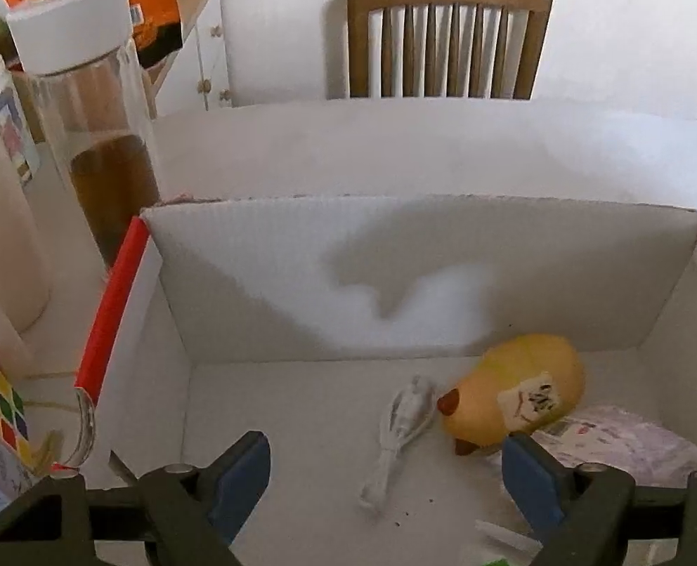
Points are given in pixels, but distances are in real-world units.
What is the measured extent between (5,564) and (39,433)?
242 mm

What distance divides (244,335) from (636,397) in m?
0.22

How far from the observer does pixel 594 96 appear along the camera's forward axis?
46.26 inches

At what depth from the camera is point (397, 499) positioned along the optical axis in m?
0.23

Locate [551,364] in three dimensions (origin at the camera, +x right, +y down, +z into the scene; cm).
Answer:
(9.4, 3.7, 22.9)

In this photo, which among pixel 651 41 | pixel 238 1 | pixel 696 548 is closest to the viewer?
pixel 696 548

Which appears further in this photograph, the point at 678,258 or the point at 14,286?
the point at 14,286

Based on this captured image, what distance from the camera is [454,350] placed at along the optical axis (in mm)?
287

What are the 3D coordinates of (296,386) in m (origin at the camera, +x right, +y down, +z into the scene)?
(-0.028, 0.055, 0.277)

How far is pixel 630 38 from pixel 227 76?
37.59 inches

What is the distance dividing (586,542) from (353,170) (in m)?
0.38

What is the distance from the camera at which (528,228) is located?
0.752 ft

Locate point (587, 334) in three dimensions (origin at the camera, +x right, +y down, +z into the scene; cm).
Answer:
(13.7, 2.9, 27.8)

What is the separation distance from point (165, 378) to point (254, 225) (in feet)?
0.28

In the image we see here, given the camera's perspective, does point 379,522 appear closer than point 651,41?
Yes

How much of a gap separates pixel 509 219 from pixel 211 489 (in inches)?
6.92

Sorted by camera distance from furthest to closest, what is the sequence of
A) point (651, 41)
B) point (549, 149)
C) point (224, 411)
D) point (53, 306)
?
point (651, 41), point (549, 149), point (53, 306), point (224, 411)

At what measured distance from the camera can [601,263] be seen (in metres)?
0.24

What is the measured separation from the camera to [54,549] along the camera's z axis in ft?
0.20

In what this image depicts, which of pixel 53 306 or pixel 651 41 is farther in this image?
pixel 651 41

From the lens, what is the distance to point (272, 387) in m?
0.28

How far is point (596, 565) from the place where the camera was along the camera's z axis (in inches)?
2.31

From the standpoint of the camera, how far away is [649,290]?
9.88 inches
